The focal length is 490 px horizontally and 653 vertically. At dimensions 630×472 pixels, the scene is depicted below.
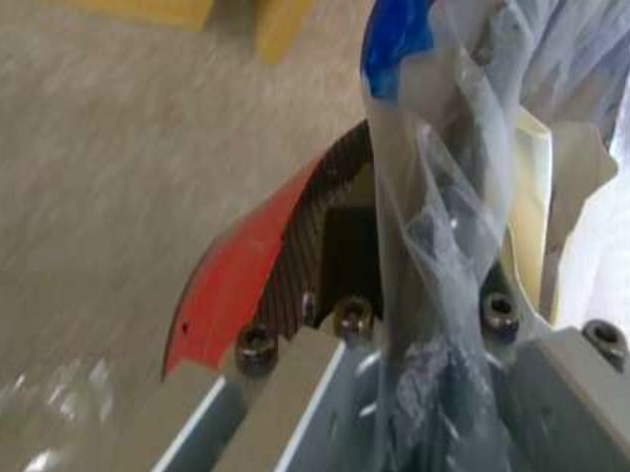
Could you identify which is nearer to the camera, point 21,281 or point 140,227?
point 21,281

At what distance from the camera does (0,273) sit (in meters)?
0.381

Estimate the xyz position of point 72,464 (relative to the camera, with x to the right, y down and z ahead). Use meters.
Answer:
(-0.179, 0.126, 0.379)

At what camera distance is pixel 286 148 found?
1.689 ft

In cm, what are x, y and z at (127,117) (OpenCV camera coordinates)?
(-16.8, -8.1, 44.5)

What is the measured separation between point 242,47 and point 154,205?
161mm

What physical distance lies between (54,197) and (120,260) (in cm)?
6.3

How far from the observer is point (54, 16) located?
0.430 metres

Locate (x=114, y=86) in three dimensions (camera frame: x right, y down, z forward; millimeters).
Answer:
(-180, -102, 444)

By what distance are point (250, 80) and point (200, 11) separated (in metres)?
0.077

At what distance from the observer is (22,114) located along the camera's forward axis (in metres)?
0.407

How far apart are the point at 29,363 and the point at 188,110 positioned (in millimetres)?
208

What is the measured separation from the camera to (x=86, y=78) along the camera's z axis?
1.424ft

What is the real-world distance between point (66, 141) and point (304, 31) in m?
0.265

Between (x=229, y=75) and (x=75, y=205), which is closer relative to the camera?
(x=75, y=205)

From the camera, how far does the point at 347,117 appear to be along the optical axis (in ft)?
1.832

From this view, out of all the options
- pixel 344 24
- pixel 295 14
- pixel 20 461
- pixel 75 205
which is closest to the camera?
pixel 20 461

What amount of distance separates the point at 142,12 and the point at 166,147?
0.310ft

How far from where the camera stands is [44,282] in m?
0.393

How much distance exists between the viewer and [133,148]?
0.442 meters

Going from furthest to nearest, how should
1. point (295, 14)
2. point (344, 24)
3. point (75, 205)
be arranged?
1. point (344, 24)
2. point (295, 14)
3. point (75, 205)

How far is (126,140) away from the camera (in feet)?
1.445

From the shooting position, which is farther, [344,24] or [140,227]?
[344,24]
